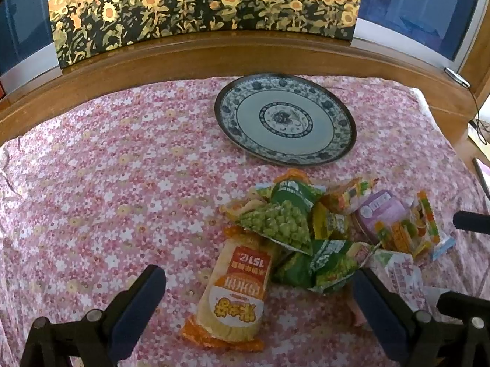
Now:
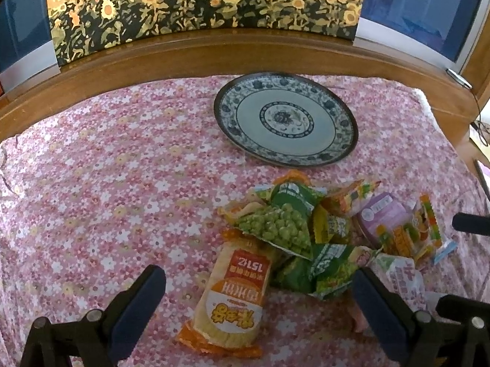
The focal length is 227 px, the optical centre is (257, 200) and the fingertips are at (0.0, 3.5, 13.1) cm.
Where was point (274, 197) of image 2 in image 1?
[274, 194]
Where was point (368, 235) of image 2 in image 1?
[367, 231]
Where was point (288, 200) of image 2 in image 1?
[288, 197]
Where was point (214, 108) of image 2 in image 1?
[214, 109]
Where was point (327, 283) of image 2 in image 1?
[326, 278]
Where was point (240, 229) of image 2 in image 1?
[242, 225]
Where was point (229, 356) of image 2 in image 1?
[232, 350]
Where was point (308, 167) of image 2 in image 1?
[307, 166]
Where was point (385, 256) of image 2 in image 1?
[384, 252]
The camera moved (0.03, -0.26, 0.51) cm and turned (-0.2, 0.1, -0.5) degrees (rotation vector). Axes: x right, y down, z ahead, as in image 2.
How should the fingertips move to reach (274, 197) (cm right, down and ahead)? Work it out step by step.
Same point in image 1: (274, 194)
Lens distortion: small
Without the rotation = (274, 194) rotated by (0.2, -0.1, 0.5) degrees = (274, 193)
Parallax in y = 193 - 197 = -4 px, too small to triangulate
Depth by eye ≈ 17.3 cm
Right of the camera = (x - centre x) * depth / focal length = (274 - 257) * 17.3 / 227 = 1.3 cm
Down from the camera = (y - centre y) * depth / focal length = (197 - 200) * 17.3 / 227 = -0.2 cm
Offset = (right, down, depth) - fingertips = (1.3, -0.2, 17.3) - (0.0, 3.5, 13.1) = (1.3, -3.7, 4.2) cm
Between the fingers? no
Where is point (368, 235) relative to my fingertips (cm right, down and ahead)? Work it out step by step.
Same point in image 1: (367, 231)
Lens distortion: too large to triangulate
Depth by eye ≈ 18.3 cm
Right of the camera ≈ 9.9 cm
Down from the camera ≈ 3.0 cm
Offset = (right, down, depth) - fingertips = (9.9, 3.0, 18.3) - (0.0, 3.5, 13.1) = (9.9, -0.5, 5.2) cm
Between the fingers? no
